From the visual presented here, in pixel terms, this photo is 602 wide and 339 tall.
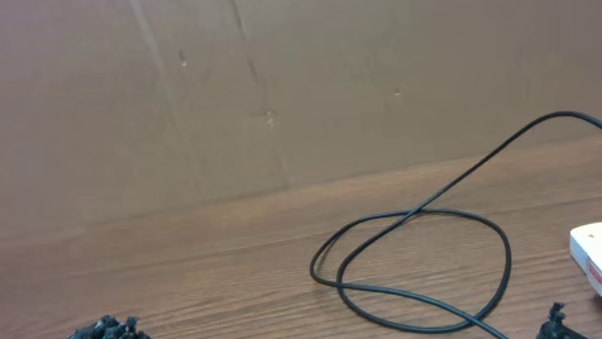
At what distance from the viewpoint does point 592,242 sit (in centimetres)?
31.6

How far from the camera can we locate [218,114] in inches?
25.31

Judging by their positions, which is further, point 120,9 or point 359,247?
point 120,9

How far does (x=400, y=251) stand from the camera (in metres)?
0.43

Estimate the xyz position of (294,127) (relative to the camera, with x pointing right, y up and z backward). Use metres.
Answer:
(-0.009, 0.064, -0.629)

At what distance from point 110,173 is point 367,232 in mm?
464

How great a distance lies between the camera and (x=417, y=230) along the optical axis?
45.3 cm

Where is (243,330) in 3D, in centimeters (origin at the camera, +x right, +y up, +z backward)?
(-5.3, -15.2, -38.4)

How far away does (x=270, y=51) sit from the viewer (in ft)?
1.95

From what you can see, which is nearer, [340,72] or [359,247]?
[359,247]

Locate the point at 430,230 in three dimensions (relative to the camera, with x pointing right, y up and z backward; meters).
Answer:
(0.146, -0.069, -0.447)

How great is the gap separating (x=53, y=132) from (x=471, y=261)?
0.67m

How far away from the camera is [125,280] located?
1.761 ft

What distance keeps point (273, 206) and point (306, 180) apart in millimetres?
75

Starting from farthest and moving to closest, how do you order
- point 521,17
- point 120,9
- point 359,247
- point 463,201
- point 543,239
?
point 120,9
point 521,17
point 463,201
point 359,247
point 543,239

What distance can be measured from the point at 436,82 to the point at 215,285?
1.296 ft

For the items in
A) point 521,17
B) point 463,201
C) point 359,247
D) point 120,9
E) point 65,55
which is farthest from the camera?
point 65,55

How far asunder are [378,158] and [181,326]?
362mm

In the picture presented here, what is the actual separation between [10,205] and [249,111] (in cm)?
48.7

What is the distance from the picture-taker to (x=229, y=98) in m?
0.63

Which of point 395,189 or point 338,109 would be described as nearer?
point 395,189

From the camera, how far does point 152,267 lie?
54.9cm

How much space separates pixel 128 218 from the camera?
0.74m
